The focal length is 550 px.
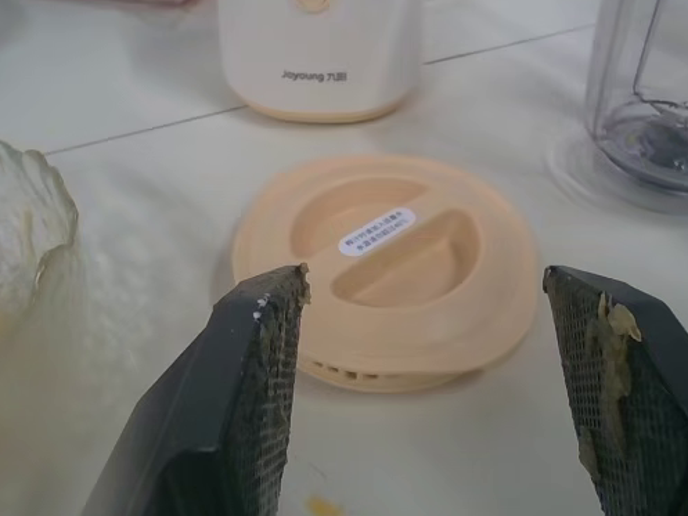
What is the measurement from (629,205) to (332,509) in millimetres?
217

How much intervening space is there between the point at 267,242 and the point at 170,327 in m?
0.05

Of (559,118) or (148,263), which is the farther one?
(559,118)

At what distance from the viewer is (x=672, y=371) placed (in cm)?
6.3

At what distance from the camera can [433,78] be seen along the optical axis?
381mm

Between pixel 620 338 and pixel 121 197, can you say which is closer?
pixel 620 338

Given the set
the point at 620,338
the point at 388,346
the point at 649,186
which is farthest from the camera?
the point at 649,186

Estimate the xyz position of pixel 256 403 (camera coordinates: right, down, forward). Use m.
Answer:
(-0.011, 0.018, 0.070)

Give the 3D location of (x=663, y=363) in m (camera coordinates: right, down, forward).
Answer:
(0.039, 0.013, 0.064)

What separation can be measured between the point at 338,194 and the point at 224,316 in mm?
182

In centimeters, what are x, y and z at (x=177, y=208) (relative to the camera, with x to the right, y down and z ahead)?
(-8.4, -2.6, 28.1)

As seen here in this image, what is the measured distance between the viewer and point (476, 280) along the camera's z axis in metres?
0.21

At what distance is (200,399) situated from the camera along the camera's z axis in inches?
2.51

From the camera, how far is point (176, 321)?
230mm

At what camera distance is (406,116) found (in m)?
0.35

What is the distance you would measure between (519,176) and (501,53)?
0.15 metres

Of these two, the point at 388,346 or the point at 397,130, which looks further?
the point at 397,130

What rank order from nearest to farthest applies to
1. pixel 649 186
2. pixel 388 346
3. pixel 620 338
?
pixel 620 338
pixel 388 346
pixel 649 186

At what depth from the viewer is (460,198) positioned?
25.0 centimetres

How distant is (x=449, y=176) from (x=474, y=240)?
43mm

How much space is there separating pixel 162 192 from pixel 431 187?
14.0cm

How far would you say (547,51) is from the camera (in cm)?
40.8

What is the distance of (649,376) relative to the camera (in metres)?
0.07
